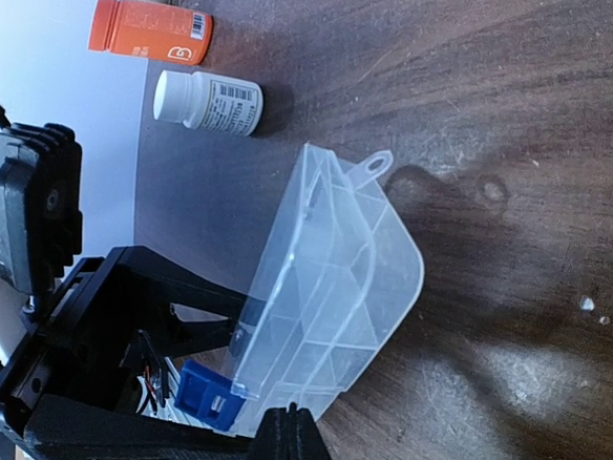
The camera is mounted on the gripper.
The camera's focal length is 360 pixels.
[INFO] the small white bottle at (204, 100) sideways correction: 4 cm left.
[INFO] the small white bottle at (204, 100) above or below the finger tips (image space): Above.
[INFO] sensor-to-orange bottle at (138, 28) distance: 25 cm.
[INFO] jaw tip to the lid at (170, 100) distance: 16 cm.
